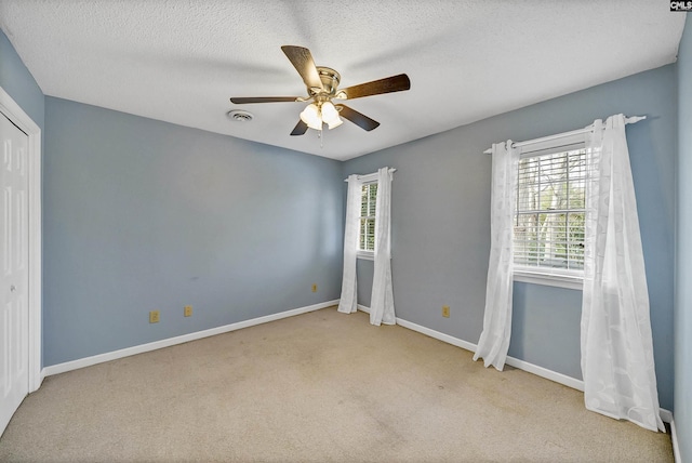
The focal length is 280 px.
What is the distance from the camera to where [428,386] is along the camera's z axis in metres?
2.28

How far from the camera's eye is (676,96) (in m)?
1.85

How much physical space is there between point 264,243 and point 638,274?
143 inches

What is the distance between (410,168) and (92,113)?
132 inches

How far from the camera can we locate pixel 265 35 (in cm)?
164

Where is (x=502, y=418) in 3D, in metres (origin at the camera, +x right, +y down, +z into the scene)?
(1.07, 1.28, 1.90)

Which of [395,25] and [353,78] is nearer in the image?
[395,25]

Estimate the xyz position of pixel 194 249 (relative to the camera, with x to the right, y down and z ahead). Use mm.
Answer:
(-1748, 205, 3193)

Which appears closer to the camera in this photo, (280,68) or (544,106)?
(280,68)

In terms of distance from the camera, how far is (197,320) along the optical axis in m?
3.21

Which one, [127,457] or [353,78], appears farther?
[353,78]

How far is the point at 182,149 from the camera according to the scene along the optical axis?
3068mm

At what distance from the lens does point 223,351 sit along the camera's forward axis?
2.88 meters

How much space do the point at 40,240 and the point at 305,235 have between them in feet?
8.82

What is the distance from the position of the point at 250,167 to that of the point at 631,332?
12.8 feet

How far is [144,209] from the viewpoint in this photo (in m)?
2.86

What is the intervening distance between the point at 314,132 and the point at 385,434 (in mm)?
2979

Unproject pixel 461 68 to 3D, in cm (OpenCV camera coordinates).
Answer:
(81, -114, 195)

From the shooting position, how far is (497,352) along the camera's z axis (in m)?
2.55

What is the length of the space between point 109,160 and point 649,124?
4.46 m

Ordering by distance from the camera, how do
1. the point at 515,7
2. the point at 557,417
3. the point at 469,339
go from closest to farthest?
the point at 515,7
the point at 557,417
the point at 469,339

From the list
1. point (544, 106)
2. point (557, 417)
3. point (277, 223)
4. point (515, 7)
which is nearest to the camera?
point (515, 7)

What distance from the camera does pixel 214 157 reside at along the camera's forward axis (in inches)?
130
